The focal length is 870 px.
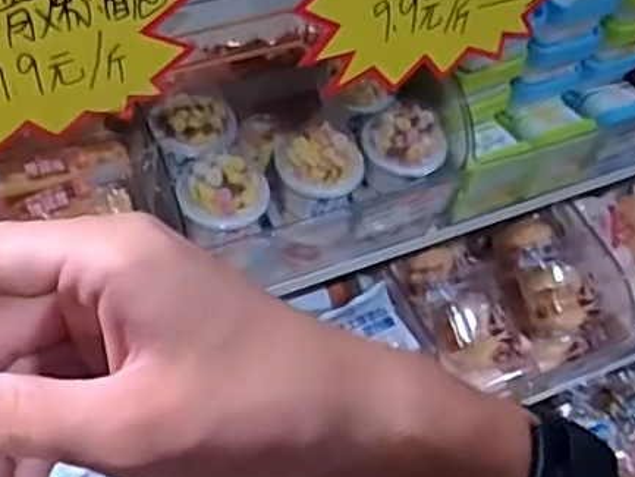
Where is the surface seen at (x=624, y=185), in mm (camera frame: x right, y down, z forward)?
(379, -66, 1097)

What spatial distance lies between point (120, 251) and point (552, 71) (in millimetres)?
636

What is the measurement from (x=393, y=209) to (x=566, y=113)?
0.219 metres

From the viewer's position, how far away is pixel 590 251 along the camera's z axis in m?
1.023

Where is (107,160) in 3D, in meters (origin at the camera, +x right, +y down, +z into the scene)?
(-0.150, -0.056, 0.613)

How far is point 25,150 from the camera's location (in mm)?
604

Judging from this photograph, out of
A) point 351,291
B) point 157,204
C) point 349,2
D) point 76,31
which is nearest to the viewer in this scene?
point 76,31

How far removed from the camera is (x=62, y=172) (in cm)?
59.9

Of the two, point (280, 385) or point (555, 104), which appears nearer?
point (280, 385)

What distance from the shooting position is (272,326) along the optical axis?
9.14 inches

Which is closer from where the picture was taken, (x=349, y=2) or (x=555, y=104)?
(x=349, y=2)

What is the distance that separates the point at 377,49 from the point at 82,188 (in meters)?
0.214

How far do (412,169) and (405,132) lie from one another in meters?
0.030

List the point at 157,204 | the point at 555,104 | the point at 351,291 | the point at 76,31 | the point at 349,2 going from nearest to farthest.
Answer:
the point at 76,31 → the point at 349,2 → the point at 157,204 → the point at 555,104 → the point at 351,291

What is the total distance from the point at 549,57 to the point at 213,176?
0.321m

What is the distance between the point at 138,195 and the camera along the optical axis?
60.5 centimetres

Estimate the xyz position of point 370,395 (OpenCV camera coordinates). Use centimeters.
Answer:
(1.4, 4.1, 23.2)

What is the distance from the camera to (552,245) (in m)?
1.007

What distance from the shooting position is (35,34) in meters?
0.460

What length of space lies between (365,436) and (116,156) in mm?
430

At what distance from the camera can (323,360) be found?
233 mm

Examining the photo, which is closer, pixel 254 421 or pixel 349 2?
pixel 254 421

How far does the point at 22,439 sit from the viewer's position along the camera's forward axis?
0.219 m
